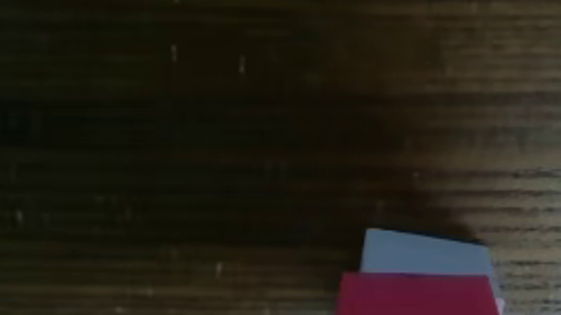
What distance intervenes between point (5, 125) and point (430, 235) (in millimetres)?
88

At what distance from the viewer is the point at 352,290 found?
10.9 cm

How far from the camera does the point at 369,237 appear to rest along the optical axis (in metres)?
0.140

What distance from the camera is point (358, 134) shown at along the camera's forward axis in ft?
0.451

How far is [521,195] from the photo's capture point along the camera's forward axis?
135 millimetres

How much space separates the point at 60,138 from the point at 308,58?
52 mm

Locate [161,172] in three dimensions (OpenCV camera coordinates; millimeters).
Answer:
(-23, 3, 146)

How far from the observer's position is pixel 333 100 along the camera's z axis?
13.7 centimetres

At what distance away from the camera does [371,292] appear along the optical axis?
10.7cm

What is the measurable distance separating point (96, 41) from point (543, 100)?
0.087 meters

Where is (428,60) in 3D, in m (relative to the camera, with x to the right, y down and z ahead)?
(0.029, -0.019, 0.132)

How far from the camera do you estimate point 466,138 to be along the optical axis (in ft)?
0.440

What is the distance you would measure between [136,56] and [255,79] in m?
0.023

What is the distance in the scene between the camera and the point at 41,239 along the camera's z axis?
153mm

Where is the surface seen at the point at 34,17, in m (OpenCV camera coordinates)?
(-0.045, -0.026, 0.142)

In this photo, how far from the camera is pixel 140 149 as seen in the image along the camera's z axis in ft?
0.476

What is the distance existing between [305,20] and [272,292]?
0.057 meters

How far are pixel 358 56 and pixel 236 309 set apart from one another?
0.198 feet
